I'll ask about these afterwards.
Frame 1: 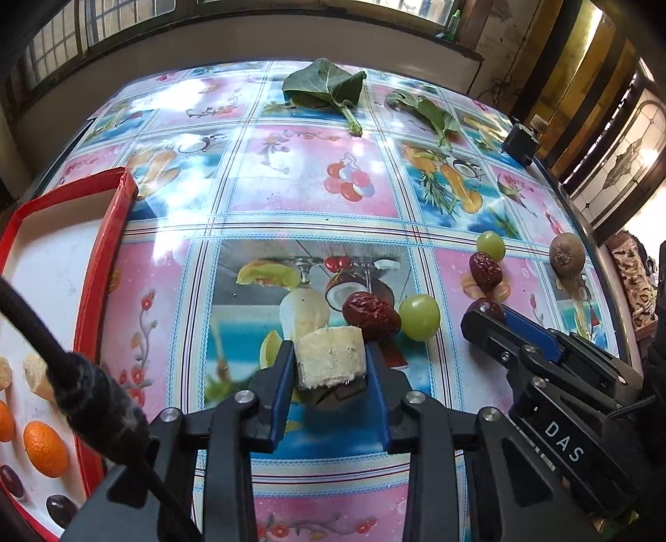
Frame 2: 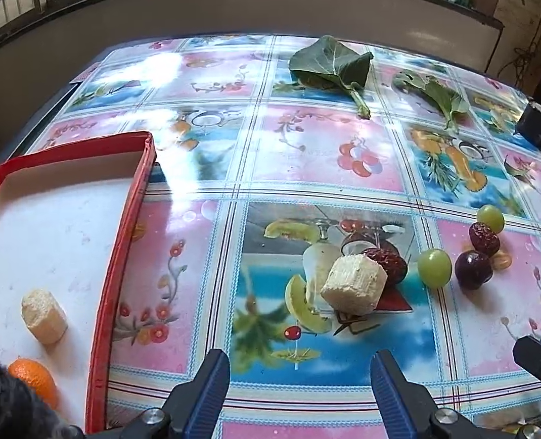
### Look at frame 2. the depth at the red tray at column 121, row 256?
0.177 m

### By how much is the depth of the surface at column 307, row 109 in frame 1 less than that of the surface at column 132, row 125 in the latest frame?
0.060 m

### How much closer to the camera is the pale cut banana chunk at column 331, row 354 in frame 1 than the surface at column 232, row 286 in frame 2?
0.084 m

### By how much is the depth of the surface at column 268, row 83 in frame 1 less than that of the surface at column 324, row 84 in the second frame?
0.099 m

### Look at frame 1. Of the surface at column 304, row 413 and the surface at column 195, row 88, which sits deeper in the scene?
The surface at column 195, row 88

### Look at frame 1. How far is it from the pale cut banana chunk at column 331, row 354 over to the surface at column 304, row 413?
0.041 m

